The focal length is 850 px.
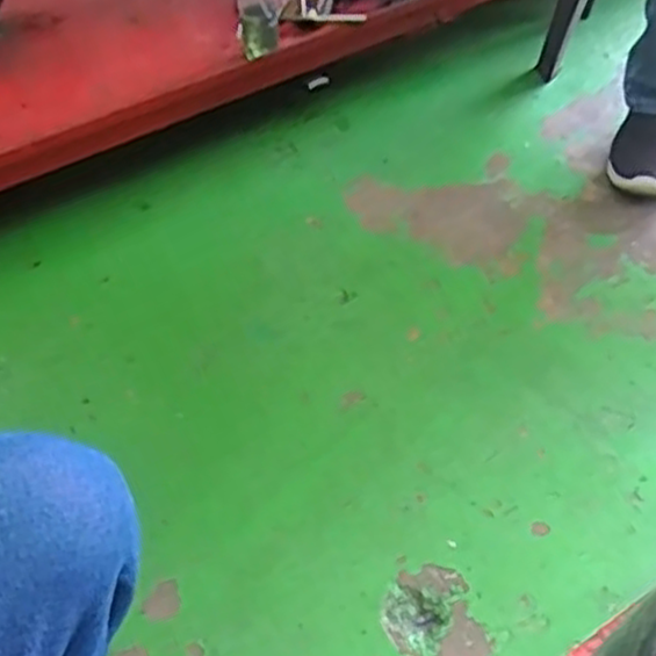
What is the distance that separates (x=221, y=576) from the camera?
33.85 inches

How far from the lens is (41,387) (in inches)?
41.60

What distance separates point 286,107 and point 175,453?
2.080 feet

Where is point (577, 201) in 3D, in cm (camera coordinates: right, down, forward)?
(36.1, -18.3, 123.2)

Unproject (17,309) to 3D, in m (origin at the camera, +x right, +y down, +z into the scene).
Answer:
(-0.426, -0.025, 1.172)

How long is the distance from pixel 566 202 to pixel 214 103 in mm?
538

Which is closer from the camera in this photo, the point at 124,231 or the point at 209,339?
the point at 209,339

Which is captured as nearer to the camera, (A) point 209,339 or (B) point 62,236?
(A) point 209,339

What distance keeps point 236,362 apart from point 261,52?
49.9 cm

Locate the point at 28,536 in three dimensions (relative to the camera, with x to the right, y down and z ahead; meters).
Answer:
(-0.146, 0.102, 0.416)

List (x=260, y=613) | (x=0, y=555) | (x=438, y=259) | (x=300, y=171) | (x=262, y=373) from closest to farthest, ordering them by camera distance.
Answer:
(x=0, y=555) → (x=260, y=613) → (x=262, y=373) → (x=438, y=259) → (x=300, y=171)

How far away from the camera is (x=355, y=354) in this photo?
1057 millimetres

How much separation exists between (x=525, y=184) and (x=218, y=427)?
58.8 centimetres

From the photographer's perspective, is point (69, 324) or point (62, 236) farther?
point (62, 236)

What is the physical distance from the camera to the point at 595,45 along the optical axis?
1477 mm

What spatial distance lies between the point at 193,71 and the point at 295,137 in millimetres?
187

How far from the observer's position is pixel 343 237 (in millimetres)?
1200

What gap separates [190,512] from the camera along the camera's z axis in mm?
917

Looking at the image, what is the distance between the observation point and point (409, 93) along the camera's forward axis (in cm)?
141.2

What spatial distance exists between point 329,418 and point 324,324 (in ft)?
0.481

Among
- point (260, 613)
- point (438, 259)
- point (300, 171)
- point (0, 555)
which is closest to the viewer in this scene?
point (0, 555)

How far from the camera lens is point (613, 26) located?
1.499m

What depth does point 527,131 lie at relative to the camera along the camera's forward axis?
1.376 metres
